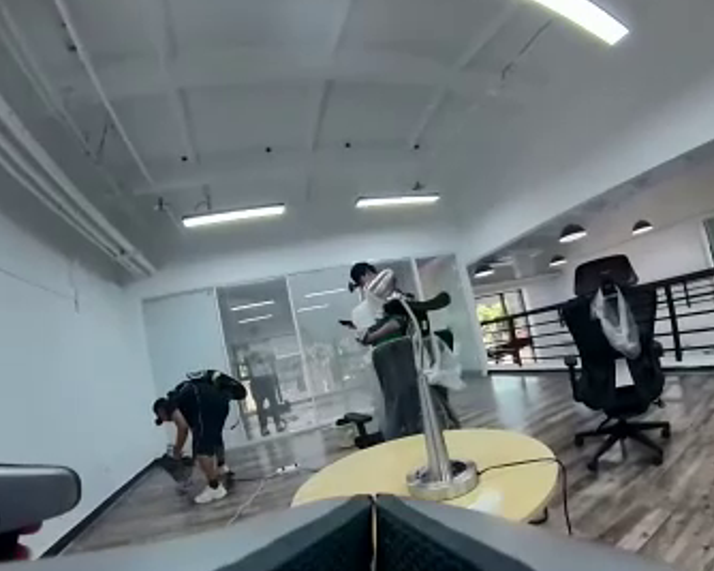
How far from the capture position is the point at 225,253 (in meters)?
4.726

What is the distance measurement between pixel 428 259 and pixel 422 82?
9.233 feet

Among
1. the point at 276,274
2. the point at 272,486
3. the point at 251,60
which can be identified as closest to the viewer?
the point at 272,486

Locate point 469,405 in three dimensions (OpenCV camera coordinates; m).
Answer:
(1.358, 1.421, 3.548)

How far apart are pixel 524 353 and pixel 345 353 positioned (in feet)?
10.029

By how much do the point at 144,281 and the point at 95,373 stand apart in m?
1.762

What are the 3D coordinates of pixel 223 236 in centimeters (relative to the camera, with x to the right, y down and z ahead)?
(-202.5, -77.9, 477.3)

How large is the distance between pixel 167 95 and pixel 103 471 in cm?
381.3

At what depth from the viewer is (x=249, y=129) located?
3.638 m

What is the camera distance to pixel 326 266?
500.9cm

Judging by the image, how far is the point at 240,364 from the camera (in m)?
4.398

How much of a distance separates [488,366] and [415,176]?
3405 millimetres

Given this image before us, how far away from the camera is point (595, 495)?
1165 mm

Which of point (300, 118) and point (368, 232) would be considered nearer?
point (300, 118)

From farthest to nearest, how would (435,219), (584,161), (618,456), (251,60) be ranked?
(435,219) → (584,161) → (251,60) → (618,456)

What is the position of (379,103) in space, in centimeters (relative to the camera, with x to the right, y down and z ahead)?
(25.0, -218.1, 368.5)

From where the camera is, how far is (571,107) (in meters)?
3.133

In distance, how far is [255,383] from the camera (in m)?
4.373

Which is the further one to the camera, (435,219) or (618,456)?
(435,219)

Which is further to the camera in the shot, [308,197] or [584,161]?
[308,197]

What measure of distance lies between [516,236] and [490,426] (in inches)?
113.00

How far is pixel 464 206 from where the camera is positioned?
17.586ft

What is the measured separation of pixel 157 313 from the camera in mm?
4328
